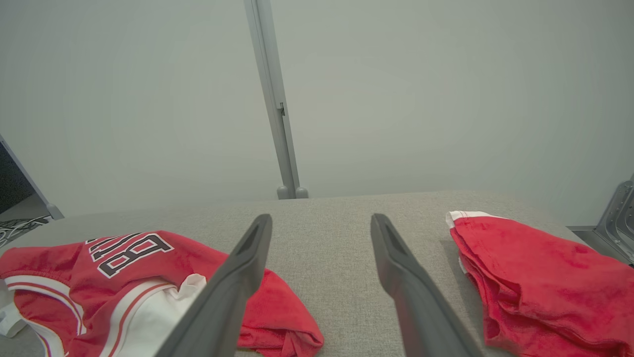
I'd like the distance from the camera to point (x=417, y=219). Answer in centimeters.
38.2 cm from the camera.
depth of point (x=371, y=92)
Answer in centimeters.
62.6 cm from the camera.
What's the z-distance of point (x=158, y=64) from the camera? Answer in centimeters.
Somewhere near 66.2 cm.
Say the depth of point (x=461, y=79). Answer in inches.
23.0 in, roughly.
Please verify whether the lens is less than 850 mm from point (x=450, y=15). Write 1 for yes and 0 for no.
1
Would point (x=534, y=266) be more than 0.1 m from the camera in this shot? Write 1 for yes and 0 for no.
1
